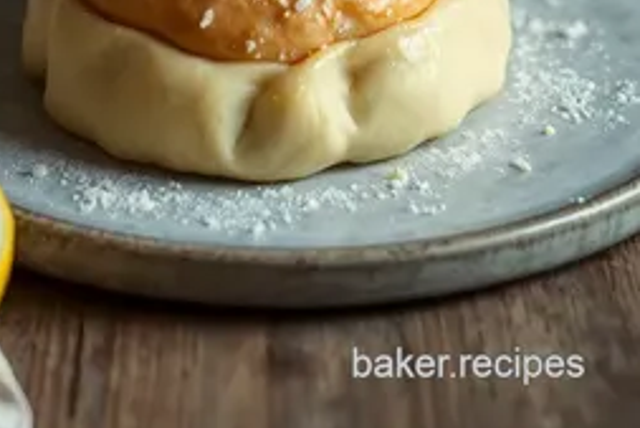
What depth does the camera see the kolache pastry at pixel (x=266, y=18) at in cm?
The kolache pastry at pixel (x=266, y=18) sits about 81.2 cm away.
